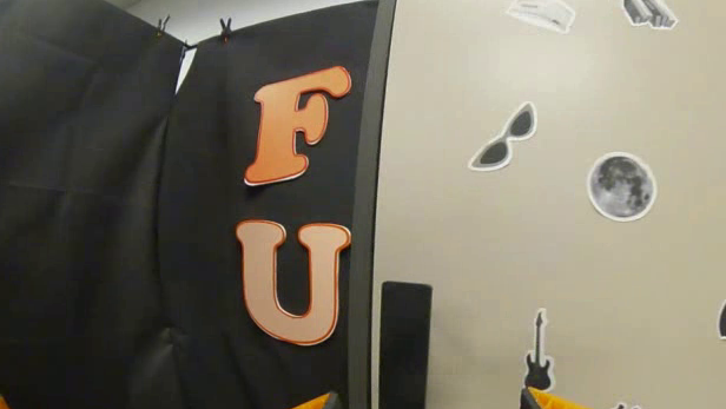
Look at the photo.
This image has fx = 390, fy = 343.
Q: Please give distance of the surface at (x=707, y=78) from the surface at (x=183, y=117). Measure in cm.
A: 127.2
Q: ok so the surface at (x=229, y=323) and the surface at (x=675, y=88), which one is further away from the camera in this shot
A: surface at (x=229, y=323)
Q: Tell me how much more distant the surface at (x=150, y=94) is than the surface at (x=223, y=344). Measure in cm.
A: 18.5
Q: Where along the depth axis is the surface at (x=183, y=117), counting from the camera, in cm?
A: 111.0
